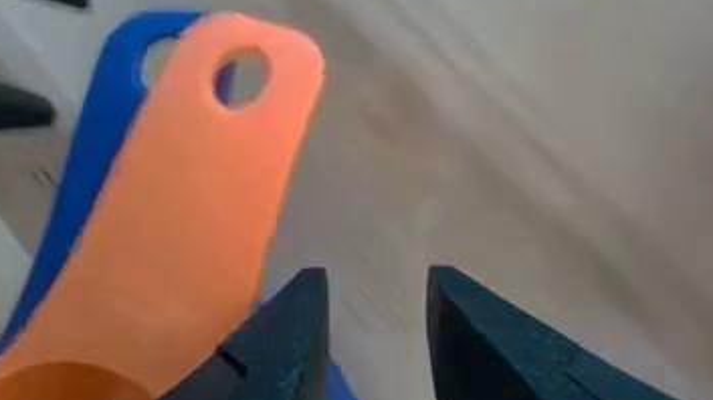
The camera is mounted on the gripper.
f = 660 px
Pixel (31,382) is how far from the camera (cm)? Looks like 11.1 centimeters.
